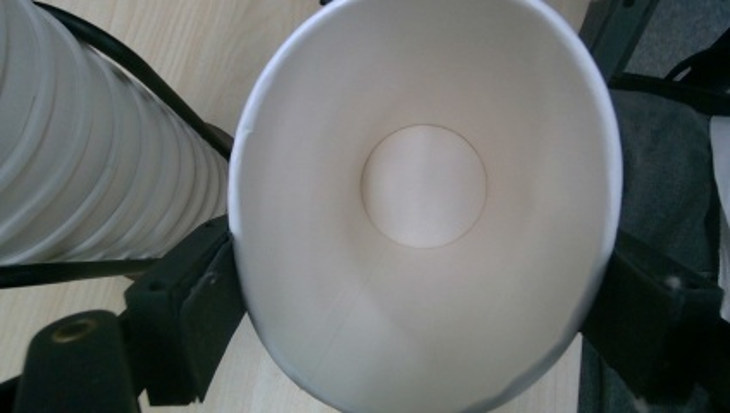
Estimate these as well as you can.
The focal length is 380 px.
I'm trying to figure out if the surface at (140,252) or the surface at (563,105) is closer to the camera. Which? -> surface at (563,105)
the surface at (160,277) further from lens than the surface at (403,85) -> No.
